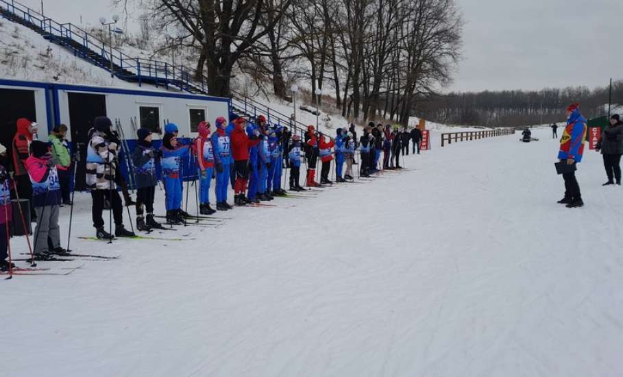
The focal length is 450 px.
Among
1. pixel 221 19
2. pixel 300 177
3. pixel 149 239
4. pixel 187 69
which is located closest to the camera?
pixel 149 239

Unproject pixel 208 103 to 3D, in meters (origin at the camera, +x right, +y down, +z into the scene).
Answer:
(-3.34, -2.77, 14.63)

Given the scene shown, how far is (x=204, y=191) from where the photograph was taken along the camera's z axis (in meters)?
9.45

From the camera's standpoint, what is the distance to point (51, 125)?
986 cm

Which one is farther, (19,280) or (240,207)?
(240,207)

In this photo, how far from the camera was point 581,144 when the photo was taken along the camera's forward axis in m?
8.85

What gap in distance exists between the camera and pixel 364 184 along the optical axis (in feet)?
45.6

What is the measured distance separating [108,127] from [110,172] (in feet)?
2.32

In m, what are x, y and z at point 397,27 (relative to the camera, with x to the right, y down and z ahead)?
(8.54, -16.02, 44.88)

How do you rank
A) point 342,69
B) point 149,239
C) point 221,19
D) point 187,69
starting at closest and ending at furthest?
point 149,239 < point 221,19 < point 187,69 < point 342,69

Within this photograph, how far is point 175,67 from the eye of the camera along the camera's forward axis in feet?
93.8

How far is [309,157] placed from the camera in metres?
13.6

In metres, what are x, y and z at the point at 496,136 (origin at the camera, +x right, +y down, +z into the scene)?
(25.34, -7.18, 61.66)

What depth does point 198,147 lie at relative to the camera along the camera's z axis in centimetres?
894

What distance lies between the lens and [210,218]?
352 inches

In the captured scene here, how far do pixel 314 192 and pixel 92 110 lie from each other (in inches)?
235

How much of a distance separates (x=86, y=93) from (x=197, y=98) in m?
3.99

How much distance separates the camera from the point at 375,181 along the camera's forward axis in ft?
48.0

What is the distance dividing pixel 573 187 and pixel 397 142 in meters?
10.2

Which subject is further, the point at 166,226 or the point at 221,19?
the point at 221,19

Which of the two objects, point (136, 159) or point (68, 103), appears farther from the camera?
point (68, 103)

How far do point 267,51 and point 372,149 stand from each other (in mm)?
9070

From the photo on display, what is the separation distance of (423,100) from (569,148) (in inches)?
1696
